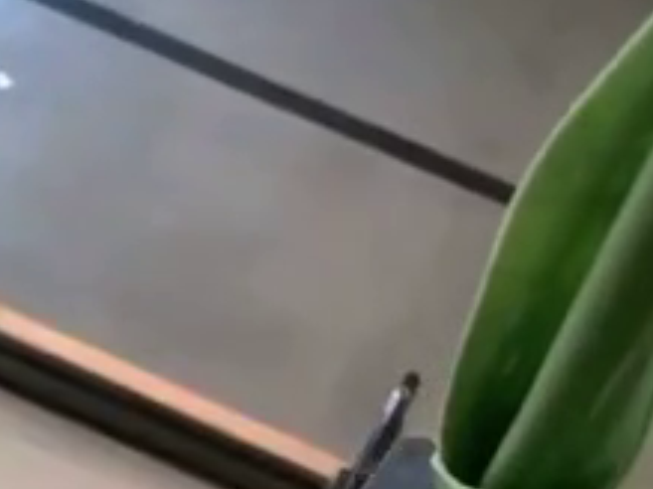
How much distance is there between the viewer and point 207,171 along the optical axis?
1869 mm

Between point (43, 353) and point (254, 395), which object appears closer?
point (43, 353)

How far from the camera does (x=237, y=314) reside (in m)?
1.654

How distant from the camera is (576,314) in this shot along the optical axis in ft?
0.324

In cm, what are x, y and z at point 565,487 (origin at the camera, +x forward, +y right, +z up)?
(8.9, 2.3, -2.3)

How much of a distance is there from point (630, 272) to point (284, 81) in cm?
203.7

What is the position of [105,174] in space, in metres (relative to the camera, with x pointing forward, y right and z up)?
(1.808, -0.397, 0.124)

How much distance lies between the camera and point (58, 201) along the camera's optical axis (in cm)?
174.4

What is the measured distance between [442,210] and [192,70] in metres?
0.603

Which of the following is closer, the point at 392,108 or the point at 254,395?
the point at 254,395

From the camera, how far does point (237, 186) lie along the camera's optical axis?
6.107 feet

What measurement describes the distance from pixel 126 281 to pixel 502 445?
62.71 inches

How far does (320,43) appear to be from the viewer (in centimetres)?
221.9

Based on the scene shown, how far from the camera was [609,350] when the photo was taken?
0.095 meters

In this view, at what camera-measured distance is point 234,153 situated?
1.918m

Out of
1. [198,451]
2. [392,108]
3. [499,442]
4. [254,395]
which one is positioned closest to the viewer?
[499,442]

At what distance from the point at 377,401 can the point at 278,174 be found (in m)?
0.533

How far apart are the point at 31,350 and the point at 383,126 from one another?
162.1cm

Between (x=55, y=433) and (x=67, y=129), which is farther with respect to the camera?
(x=67, y=129)

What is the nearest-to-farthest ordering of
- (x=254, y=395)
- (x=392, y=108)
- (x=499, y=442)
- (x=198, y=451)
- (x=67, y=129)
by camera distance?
(x=499, y=442) → (x=198, y=451) → (x=254, y=395) → (x=67, y=129) → (x=392, y=108)

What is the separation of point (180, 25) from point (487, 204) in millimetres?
773

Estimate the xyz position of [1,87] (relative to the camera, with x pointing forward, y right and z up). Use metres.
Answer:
(1.909, -0.612, 0.292)

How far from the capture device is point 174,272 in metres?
1.686
